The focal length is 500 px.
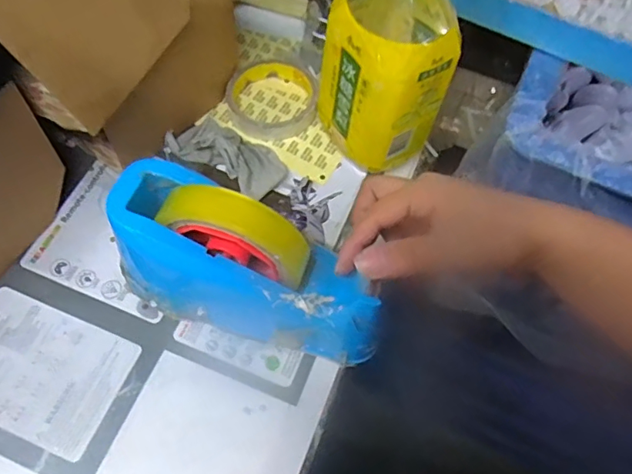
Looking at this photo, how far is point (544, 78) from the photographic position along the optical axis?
40.8 centimetres

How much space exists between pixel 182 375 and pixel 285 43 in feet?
1.199

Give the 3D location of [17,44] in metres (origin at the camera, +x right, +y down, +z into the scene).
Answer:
(-0.175, -0.113, 0.291)

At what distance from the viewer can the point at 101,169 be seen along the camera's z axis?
457mm

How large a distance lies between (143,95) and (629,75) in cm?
38.8

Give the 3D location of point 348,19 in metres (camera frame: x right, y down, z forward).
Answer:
(0.023, -0.156, 0.365)

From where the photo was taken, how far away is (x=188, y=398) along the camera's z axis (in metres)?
0.365

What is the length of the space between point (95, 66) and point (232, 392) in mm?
248

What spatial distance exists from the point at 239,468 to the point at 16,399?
0.169m

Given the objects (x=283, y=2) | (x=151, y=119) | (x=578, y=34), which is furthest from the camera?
(x=283, y=2)

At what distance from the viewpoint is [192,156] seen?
0.461m

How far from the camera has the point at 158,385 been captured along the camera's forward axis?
0.367m

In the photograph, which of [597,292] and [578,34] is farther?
[578,34]

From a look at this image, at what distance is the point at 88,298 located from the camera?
0.395 m

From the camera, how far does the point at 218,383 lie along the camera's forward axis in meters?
0.372

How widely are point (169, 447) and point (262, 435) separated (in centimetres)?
6.5

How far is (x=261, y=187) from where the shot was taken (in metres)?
0.454

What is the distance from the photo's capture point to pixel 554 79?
408 mm

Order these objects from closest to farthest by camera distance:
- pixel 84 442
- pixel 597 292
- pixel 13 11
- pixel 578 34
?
pixel 13 11 → pixel 597 292 → pixel 84 442 → pixel 578 34

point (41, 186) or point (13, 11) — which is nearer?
point (13, 11)

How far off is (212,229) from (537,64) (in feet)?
0.973

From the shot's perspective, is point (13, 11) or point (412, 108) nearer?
point (13, 11)

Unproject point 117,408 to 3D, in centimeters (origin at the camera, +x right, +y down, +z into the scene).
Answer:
(-14.4, 12.4, 35.7)
